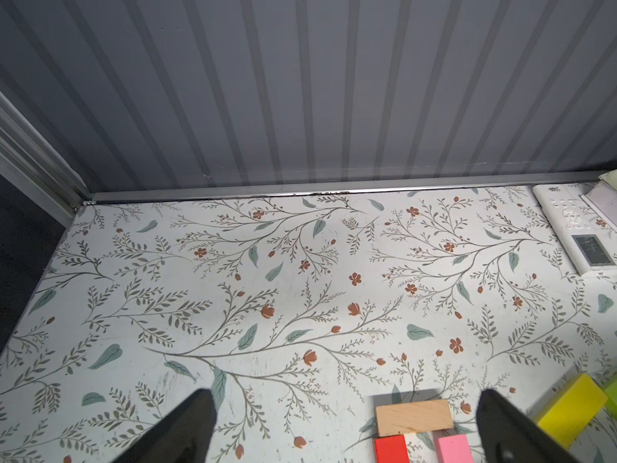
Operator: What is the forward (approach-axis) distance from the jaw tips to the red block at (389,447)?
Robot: 8.9 cm.
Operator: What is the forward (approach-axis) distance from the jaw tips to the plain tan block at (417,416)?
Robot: 11.0 cm.
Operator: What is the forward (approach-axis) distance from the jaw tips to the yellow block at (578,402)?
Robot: 12.5 cm.
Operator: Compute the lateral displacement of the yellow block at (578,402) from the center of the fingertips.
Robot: Right by 24.5 cm.
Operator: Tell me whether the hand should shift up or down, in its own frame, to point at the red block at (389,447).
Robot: Down.
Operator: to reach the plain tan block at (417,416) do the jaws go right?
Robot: Yes.
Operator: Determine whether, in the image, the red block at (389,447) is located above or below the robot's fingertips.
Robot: Below.
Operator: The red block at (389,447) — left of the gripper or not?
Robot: No.
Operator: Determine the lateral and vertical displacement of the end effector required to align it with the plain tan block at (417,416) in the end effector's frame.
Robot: Right by 7.2 cm / down by 17.7 cm.
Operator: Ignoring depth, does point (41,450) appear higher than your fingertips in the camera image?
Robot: No.
